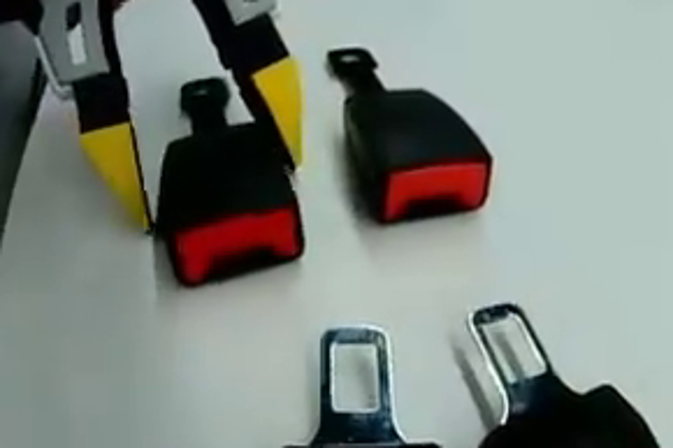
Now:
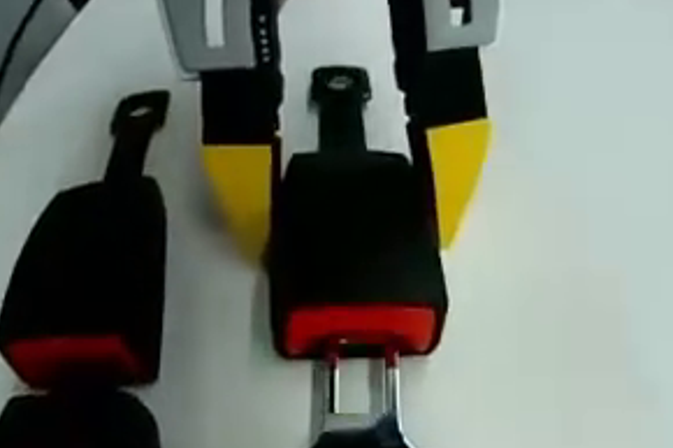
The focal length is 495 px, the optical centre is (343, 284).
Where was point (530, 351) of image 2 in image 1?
[540, 200]
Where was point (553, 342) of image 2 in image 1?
[553, 193]
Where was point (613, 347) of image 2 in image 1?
[594, 191]
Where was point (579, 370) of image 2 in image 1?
[577, 207]
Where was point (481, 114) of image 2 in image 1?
moved
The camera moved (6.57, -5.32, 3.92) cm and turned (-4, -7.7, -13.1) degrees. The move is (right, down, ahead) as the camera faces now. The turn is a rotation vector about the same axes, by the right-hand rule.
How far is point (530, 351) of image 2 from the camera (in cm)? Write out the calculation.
Same point in image 1: (540, 200)
Lens distortion: too large to triangulate
Depth ≈ 16.7 cm
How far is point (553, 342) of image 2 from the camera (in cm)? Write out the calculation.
Same point in image 1: (553, 193)
Lens distortion: too large to triangulate
Depth ≈ 16.9 cm
